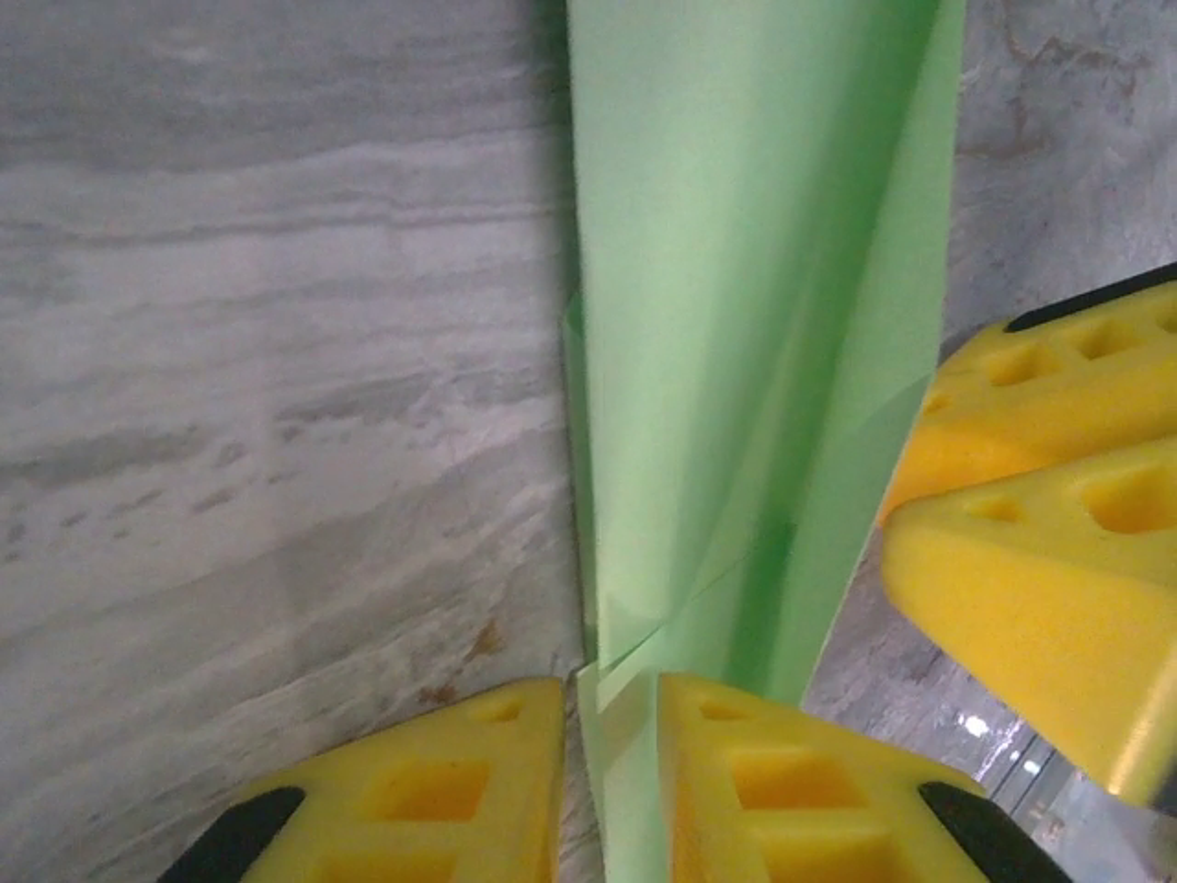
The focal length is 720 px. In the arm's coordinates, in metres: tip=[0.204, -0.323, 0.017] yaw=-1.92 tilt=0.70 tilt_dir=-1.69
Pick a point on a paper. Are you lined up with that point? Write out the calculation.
Paper: at (736, 276)
Where the gripper would land if lowered straight down: (592, 702)
Gap right in the picture ≈ 0.022 m
Gap up in the picture ≈ 0.054 m
Picture right, in the arm's axes = (cos(yaw), sin(yaw)) = (cos(-1.92), sin(-1.92)) = (-0.342, -0.940)
Picture up, in the arm's axes = (-sin(yaw), cos(yaw)) = (0.940, -0.342)
Move = gap right * picture right + gap up * picture up = 0.022 * (-0.342, -0.940) + 0.054 * (0.940, -0.342) = (0.043, -0.039) m
New position = tip + move = (0.204, -0.323) + (0.043, -0.039) = (0.247, -0.362) m
Length of the move = sqrt(0.043^2 + (-0.039)^2) = 0.058 m
Lined up (within 0.02 m)? 0.058 >= 0.02, so no
